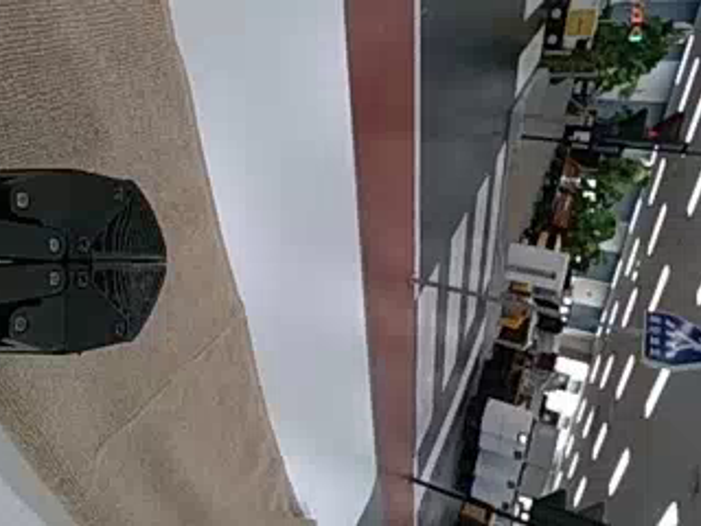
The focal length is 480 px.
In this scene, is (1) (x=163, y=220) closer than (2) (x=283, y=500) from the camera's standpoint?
Yes

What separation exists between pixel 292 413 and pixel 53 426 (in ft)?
0.953

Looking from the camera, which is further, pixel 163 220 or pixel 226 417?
pixel 226 417

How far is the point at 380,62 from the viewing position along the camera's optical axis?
2405 millimetres

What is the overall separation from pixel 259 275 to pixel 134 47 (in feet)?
0.664

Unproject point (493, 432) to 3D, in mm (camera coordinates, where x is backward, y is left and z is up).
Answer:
(-7770, -2299, -2739)

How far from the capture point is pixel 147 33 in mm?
234

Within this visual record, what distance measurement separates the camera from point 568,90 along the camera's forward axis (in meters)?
9.367

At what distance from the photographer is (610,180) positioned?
1227.8cm

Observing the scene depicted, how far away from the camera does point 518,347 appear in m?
8.860

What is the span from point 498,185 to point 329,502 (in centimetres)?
620.0

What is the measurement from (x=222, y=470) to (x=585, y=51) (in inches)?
348.44

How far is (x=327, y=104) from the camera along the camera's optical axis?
431 mm

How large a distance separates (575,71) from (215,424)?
8663 mm

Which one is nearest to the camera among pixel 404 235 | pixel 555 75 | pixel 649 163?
pixel 404 235

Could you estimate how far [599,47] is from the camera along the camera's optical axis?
784.3 centimetres

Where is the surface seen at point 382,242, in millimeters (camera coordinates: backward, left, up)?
(-2961, -191, 129)

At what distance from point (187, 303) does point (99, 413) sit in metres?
0.083

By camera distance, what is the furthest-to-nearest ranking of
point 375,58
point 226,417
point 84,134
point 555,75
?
point 555,75, point 375,58, point 226,417, point 84,134

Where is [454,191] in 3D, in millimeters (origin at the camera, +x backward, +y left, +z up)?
(-4399, -944, 653)

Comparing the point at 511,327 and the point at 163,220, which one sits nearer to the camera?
the point at 163,220

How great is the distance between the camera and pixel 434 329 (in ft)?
16.117

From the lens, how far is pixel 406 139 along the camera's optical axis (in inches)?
118.03
